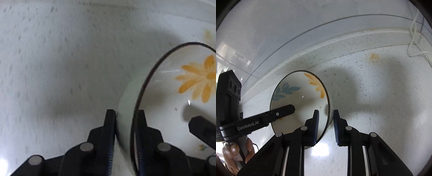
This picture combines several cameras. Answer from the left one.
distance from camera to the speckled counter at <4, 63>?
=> The depth is 124 mm.
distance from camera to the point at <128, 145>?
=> The depth is 93 mm.
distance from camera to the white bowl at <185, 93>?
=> The depth is 149 mm.
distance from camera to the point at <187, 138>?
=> The depth is 150 mm.
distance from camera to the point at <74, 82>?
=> The depth is 148 mm.
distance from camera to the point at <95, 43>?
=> The depth is 157 mm.
